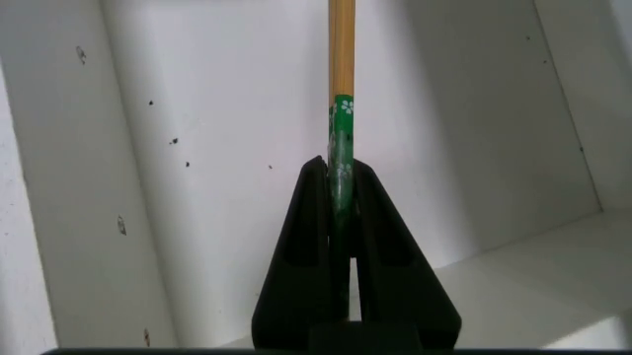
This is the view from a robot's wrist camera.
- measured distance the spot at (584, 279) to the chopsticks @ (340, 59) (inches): 8.2
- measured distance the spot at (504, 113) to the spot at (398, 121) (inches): 4.0
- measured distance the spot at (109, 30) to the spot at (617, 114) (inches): 16.1
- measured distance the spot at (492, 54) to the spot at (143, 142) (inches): 12.1
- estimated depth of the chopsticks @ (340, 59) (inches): 4.1
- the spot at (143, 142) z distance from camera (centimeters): 23.6
